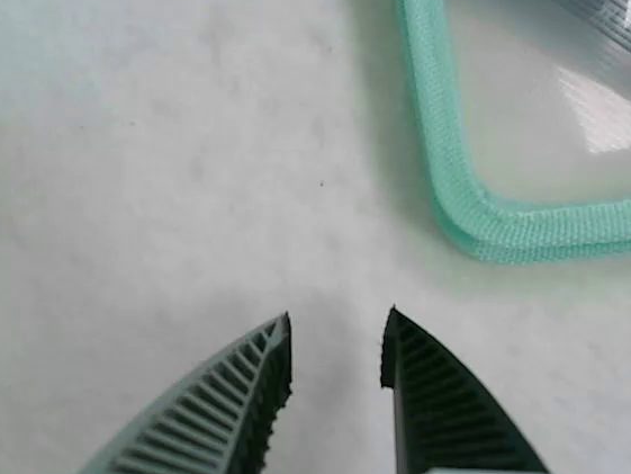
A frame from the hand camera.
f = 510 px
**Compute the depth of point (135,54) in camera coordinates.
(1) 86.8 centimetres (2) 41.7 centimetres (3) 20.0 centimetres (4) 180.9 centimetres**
(3) 20.0 centimetres

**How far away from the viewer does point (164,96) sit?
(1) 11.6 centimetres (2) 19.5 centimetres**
(2) 19.5 centimetres

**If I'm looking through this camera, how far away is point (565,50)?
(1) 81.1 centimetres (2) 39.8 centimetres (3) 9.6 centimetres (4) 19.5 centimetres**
(4) 19.5 centimetres

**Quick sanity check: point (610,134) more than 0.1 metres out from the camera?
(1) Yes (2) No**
(1) Yes

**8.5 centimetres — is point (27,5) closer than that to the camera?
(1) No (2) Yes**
(1) No

